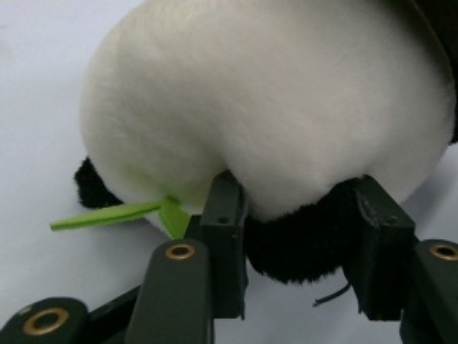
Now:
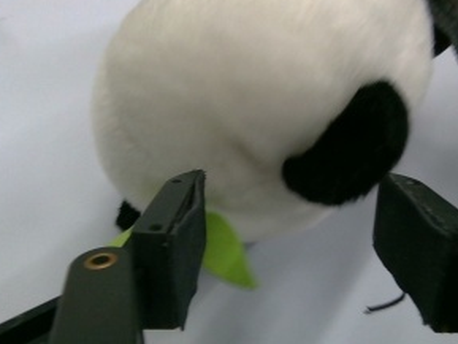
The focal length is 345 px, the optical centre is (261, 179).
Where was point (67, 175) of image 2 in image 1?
[29, 208]
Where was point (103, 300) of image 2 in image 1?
on the gripper
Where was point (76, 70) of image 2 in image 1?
[67, 88]
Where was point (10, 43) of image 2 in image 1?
[2, 53]
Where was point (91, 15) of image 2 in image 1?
[96, 30]
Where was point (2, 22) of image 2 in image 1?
out of view
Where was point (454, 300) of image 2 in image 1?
on the gripper
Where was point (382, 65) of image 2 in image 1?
moved
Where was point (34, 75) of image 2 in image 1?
[19, 90]
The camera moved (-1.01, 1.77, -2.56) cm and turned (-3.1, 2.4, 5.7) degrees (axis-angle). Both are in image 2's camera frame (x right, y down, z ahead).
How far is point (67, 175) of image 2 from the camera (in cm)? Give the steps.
In image 1: (29, 208)
Lens distortion: small
With the camera's turn undone = (29, 208) rotated by (3.1, -2.4, -5.7) degrees = (12, 214)
Parallax in x = 12 - 67 = -55 px
Pixels from centre = 12 - 261 = -249 px
Depth = (focal length · move right - pixels from centre · move ahead) / parallax = (345 · (-1.01) - (-249) · (-2.56)) / (-55) = (-348.45 - 637.44) / (-55) = -985.89 / (-55) = 17.9 cm
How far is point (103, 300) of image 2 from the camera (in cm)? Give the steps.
In image 1: it moves with the camera, so can't triangulate
Depth by eye ≈ 5.8 cm
